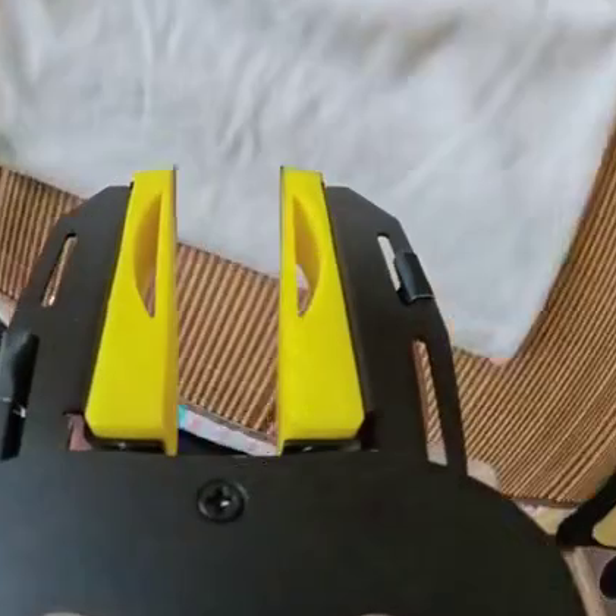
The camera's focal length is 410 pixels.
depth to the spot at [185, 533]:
50mm
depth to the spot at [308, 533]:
53mm
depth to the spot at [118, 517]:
49mm
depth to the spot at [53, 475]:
50mm
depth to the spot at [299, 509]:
55mm
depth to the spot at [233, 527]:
52mm
